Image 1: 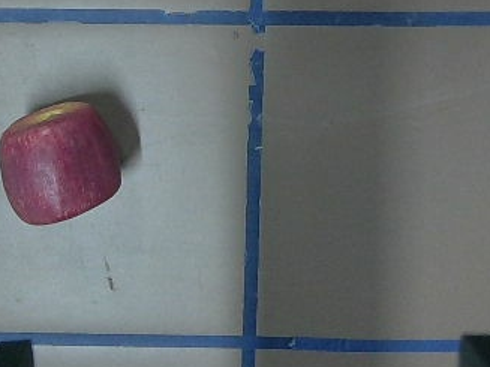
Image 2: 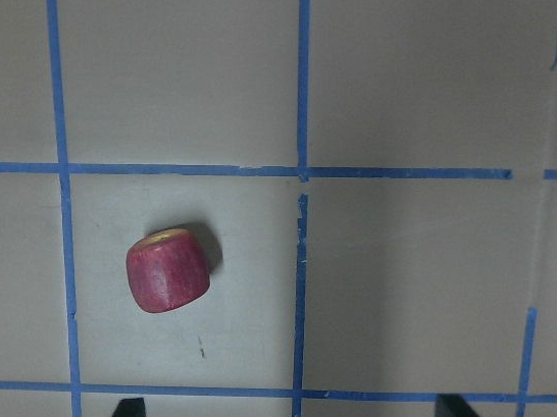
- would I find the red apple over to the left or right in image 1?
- Left
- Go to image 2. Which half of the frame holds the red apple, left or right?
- Left
